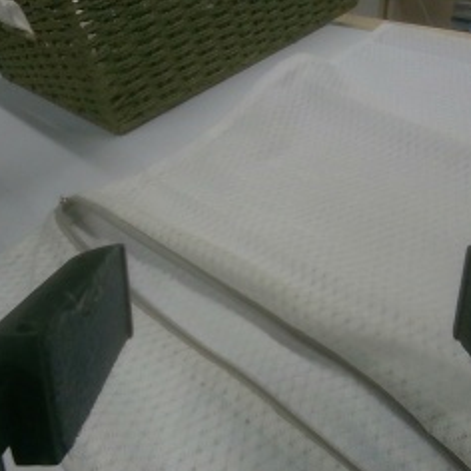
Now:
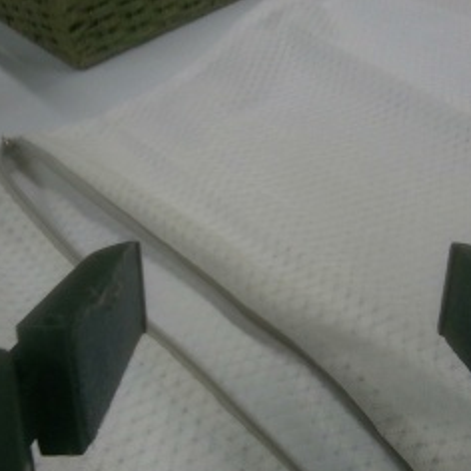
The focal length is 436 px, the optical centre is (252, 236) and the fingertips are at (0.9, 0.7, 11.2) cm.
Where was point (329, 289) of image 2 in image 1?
[366, 307]
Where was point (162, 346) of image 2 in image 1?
[220, 367]
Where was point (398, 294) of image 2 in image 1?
[429, 308]
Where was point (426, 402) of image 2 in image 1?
[466, 397]
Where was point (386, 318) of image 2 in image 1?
[420, 329]
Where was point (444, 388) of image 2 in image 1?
out of view
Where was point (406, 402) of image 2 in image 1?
[447, 399]
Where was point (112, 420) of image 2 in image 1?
[182, 433]
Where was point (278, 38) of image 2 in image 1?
[294, 94]
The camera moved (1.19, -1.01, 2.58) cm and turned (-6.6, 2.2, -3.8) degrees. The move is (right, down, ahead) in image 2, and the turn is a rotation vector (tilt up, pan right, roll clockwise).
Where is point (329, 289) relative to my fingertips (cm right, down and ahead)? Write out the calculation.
Match in image 1: (366, 307)
Lens distortion: small
Corrected for the turn = (366, 307) rotated by (6.6, -2.2, 3.8) degrees = (344, 262)
Shift in y = 262 - 289 = -27 px
Pixels from centre = 262 - 236 = 26 px
Depth = (focal length * move down - pixels from centre * move ahead) / shift = (436 * (-1.01) - 26 * 2.58) / (-27) = (-440.36 - 67.08) / (-27) = -507.44 / (-27) = 18.8 cm
Right of the camera = (x - centre x) * depth / focal length = (329 - 252) * 18.8 / 436 = 3.3 cm
Down from the camera = (y - centre y) * depth / focal length = (289 - 236) * 18.8 / 436 = 2.3 cm
From the fingertips = (right, down, depth) - fingertips = (3.3, 2.3, 18.8) - (0.9, 0.7, 11.2) = (2.4, 1.6, 7.6) cm
Between the fingers? no
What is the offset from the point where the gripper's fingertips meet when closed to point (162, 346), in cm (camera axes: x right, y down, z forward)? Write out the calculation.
Match in image 1: (220, 367)
Lens distortion: small
Corrected for the turn = (220, 367) rotated by (6.6, -2.2, 3.8) degrees = (197, 311)
Shift in x = 197 - 162 = 35 px
Pixels from centre = 197 - 252 = -55 px
Depth = (focal length * move right - pixels from centre * move ahead) / shift = (436 * 1.19 - (-55) * 2.58) / 35 = (518.84 - (-141.9)) / 35 = 660.74 / 35 = 18.9 cm
Right of the camera = (x - centre x) * depth / focal length = (162 - 252) * 18.9 / 436 = -3.9 cm
Down from the camera = (y - centre y) * depth / focal length = (346 - 236) * 18.9 / 436 = 4.8 cm
From the fingertips = (right, down, depth) - fingertips = (-3.9, 4.8, 18.9) - (0.9, 0.7, 11.2) = (-4.8, 4.1, 7.7) cm
Between the fingers? no
